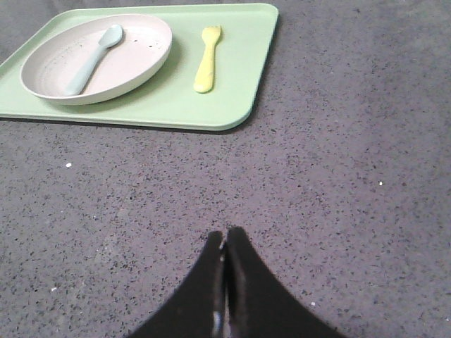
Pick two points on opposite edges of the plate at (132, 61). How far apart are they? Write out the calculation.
Physical size ≈ 19.0 cm
Opposite edges: (22, 83), (171, 38)
Size in pixels = √((171 - 22)² + (83 - 38)²) = 156 px
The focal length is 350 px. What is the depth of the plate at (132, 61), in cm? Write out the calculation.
Distance = focal length × physical size / size in pixels = 350 × 19.0 / 156 = 42.6 cm
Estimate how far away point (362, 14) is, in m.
0.476
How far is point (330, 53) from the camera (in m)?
0.423
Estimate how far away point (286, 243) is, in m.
0.263
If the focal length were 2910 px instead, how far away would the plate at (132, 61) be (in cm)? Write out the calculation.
Distance = focal length × physical size / size in pixels = 2910 × 19.0 / 156 = 354.4 cm
